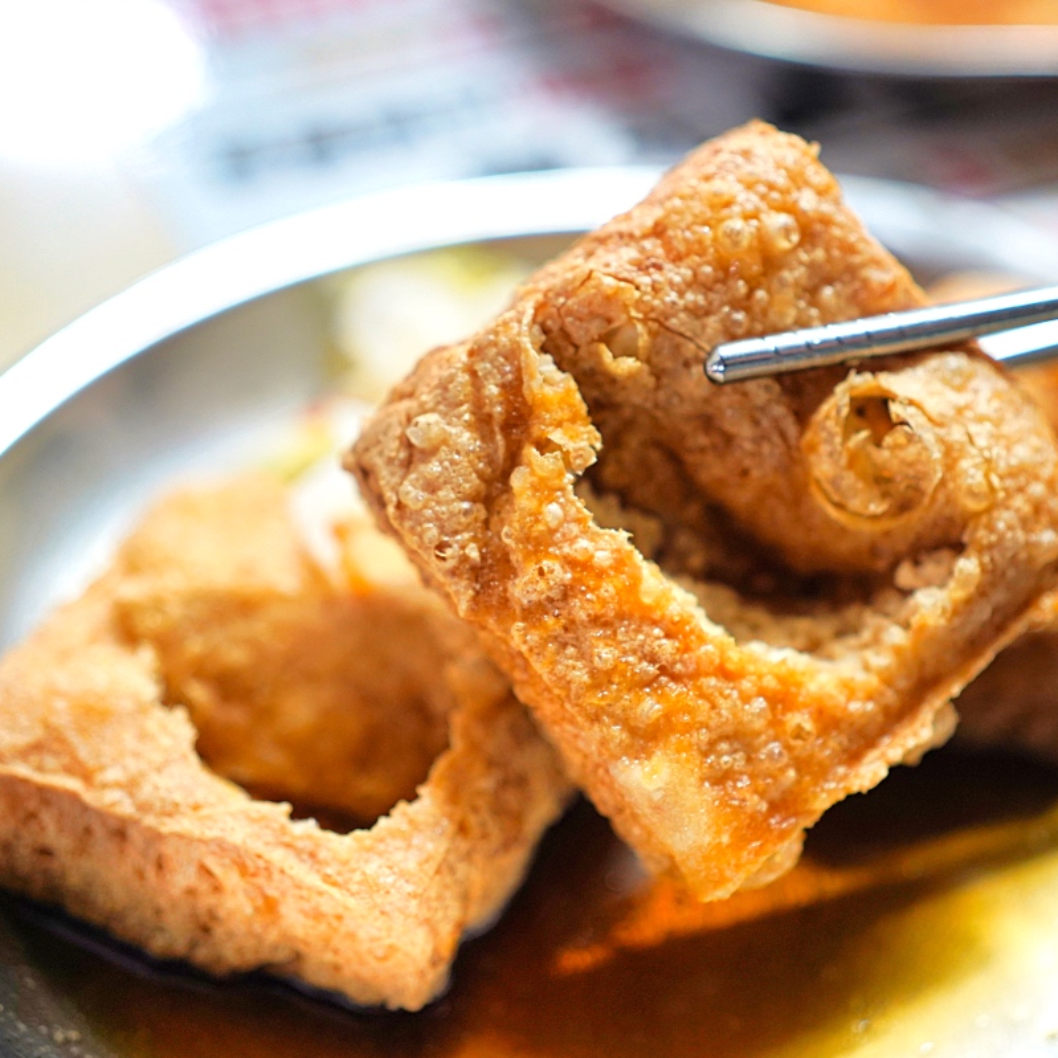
What's the actual width across the fried stinky tofu at column 722, row 517? I need it in metres. Return JSON.
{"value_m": 0.052}
